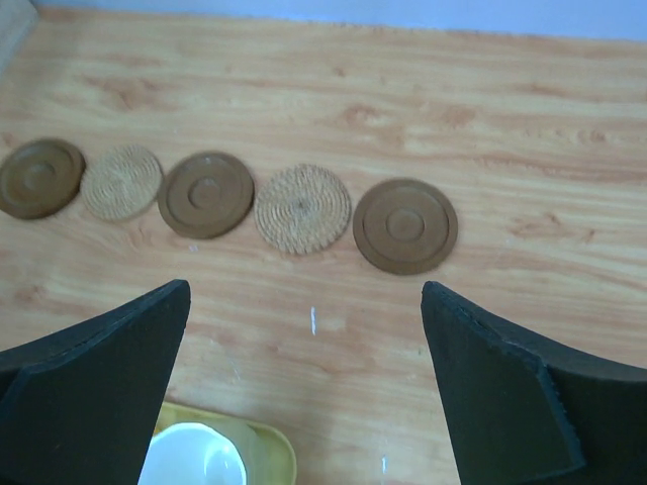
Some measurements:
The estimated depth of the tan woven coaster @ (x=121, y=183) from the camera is 46 cm.
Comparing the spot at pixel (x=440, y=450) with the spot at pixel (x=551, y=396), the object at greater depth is the spot at pixel (x=440, y=450).
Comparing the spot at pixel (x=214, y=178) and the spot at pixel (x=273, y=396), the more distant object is the spot at pixel (x=214, y=178).
